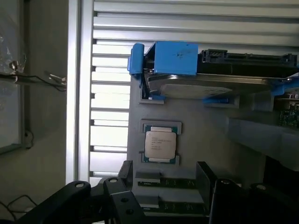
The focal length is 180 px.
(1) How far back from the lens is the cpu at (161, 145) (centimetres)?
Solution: 25.6 centimetres
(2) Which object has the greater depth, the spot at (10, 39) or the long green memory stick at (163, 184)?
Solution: The spot at (10, 39)
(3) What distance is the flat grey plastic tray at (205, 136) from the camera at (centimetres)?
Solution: 26.6 centimetres
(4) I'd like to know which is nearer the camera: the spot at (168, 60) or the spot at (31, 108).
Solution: The spot at (168, 60)
